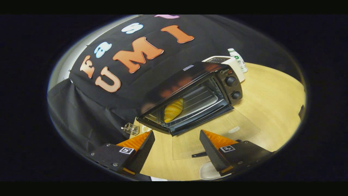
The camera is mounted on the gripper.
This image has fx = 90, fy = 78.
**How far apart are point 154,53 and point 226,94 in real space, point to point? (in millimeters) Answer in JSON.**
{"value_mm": 675}

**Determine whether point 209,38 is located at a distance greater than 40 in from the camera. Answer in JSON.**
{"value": false}

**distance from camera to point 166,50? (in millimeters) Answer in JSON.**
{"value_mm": 622}

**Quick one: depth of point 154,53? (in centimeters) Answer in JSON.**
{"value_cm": 62.4}

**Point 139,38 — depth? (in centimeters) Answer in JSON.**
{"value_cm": 50.8}

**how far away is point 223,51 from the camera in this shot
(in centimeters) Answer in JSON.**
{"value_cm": 64.8}

